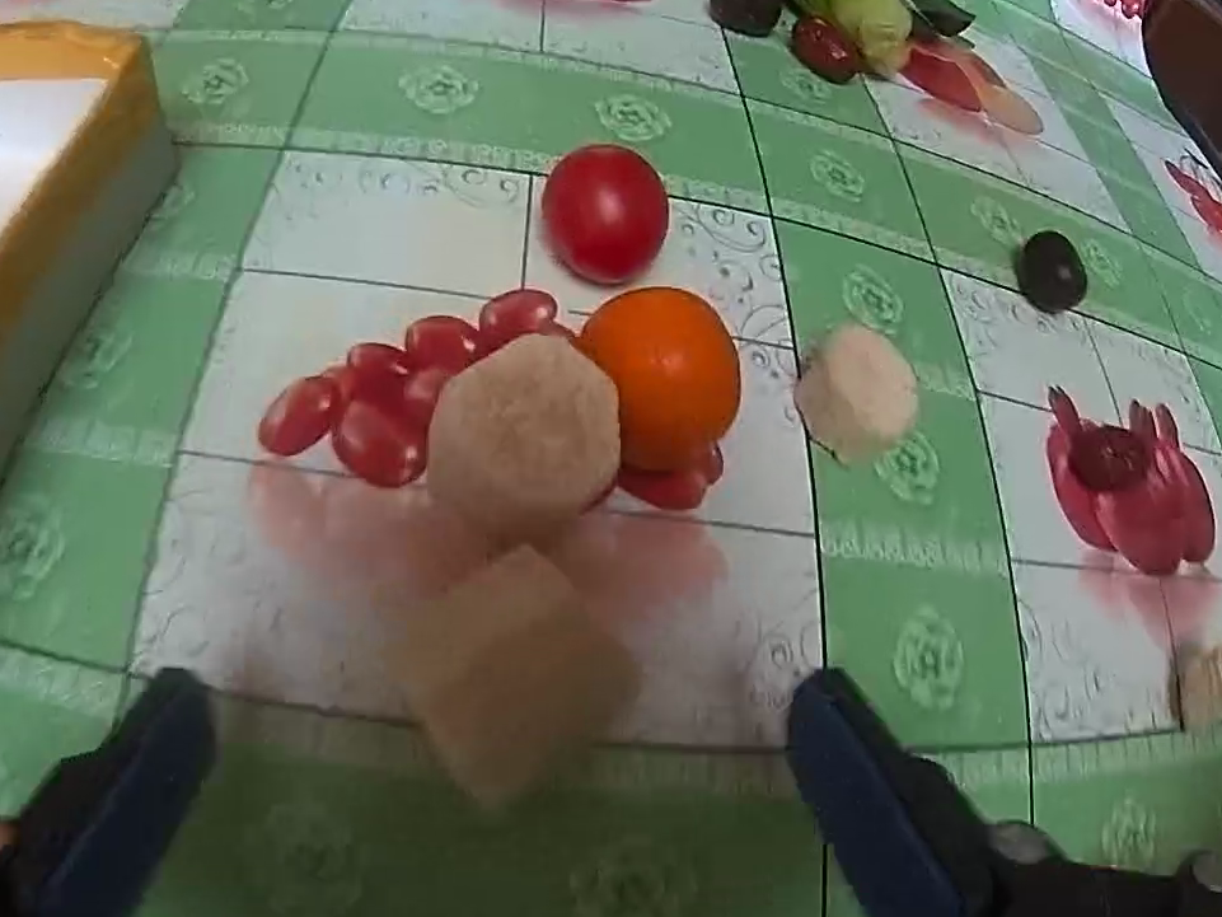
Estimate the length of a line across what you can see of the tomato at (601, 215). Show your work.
Actual span ~ 2.9 cm
Edges: (539, 215), (669, 215)
Span in pixels = 669 - 539 = 130 px
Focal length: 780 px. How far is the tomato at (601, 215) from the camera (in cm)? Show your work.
Distance from the camera = focal length * actual span / span in pixels = 780 * 2.9 / 130 = 17.4 cm
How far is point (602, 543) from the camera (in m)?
0.15
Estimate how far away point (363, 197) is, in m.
0.19
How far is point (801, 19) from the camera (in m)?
0.24
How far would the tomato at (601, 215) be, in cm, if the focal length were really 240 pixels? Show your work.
Distance from the camera = focal length * actual span / span in pixels = 240 * 2.9 / 130 = 5.4 cm
